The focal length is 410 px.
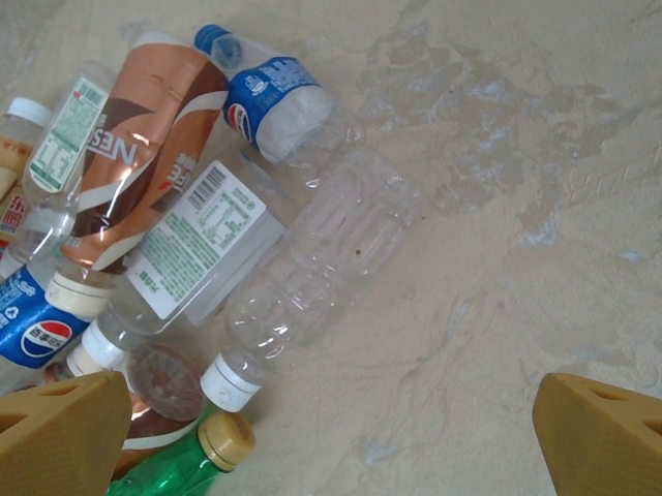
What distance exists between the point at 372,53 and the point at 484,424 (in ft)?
0.84

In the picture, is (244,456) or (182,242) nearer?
(244,456)

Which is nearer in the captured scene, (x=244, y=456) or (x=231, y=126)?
(x=244, y=456)

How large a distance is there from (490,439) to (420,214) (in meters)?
0.13

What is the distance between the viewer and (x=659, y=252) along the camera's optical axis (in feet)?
0.74

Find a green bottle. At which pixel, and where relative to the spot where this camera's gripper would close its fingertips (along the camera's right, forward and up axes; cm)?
(185, 465), offset (-7.7, 12.2, -8.4)

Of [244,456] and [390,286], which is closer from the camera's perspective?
[244,456]

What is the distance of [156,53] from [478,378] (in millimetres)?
256

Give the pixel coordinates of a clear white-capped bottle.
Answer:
(311, 279)

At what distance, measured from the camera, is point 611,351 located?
0.22 m

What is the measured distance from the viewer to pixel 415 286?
253mm

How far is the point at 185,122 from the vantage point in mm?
228

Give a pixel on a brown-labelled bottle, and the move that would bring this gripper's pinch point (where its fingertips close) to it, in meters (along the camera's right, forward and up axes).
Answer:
(145,145), offset (-0.099, 0.125, 0.088)

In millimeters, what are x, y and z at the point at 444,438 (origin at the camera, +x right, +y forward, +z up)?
(66, 231, -110)

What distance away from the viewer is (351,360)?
253 mm

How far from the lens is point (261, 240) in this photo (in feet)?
0.83

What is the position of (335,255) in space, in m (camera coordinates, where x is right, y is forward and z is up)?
(0.004, 0.209, -0.005)

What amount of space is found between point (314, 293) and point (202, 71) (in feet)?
0.46

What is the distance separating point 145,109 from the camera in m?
0.22

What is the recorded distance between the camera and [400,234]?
212mm
